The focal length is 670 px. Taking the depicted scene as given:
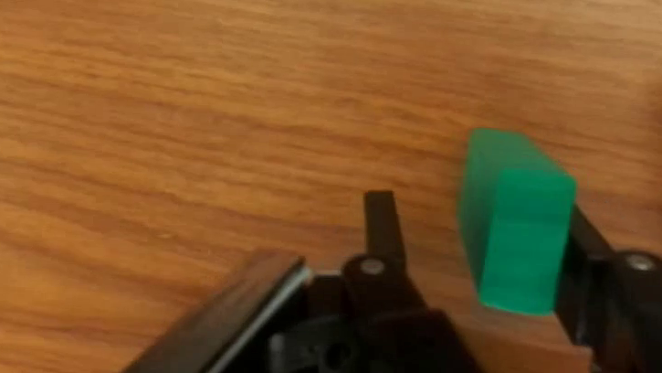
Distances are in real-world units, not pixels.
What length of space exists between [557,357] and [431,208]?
0.056 meters

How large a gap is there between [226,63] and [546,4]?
3.50 inches

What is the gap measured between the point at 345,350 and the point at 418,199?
0.076 meters

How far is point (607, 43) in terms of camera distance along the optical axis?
173 mm

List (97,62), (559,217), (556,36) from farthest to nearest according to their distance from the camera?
1. (97,62)
2. (556,36)
3. (559,217)

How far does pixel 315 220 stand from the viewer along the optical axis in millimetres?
196

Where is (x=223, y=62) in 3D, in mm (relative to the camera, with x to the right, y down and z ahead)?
(-30, -35, 190)

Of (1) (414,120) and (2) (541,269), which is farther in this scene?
(1) (414,120)

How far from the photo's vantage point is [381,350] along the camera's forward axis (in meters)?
0.095

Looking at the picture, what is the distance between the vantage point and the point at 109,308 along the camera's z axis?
211 millimetres

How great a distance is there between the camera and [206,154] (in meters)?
0.196

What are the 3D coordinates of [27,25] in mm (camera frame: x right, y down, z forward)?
(-87, -47, 196)

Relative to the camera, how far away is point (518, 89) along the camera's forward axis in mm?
179

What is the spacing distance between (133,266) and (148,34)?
0.229 feet

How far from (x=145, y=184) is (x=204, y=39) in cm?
4.6

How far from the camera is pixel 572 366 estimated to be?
192 millimetres

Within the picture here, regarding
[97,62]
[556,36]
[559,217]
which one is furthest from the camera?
[97,62]

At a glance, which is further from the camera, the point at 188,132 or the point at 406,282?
the point at 188,132

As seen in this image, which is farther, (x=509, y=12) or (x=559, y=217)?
(x=509, y=12)

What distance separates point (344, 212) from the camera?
194 mm

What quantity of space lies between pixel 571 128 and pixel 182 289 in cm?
12.3

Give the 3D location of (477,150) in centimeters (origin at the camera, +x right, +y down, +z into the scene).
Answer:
(3.4, -0.9, 15.6)

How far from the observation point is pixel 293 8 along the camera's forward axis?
18.4cm
